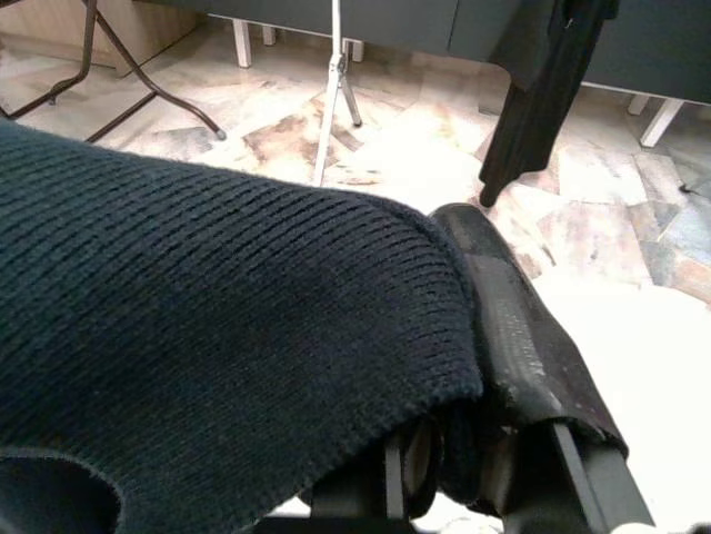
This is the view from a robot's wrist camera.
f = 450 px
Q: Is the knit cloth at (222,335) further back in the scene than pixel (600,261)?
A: Nope.
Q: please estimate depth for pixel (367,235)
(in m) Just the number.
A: 0.059
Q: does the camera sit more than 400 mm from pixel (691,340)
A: Yep.
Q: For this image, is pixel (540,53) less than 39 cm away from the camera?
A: Nope.
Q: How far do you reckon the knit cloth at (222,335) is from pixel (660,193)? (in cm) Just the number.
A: 143.3
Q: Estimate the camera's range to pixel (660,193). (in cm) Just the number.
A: 119.7
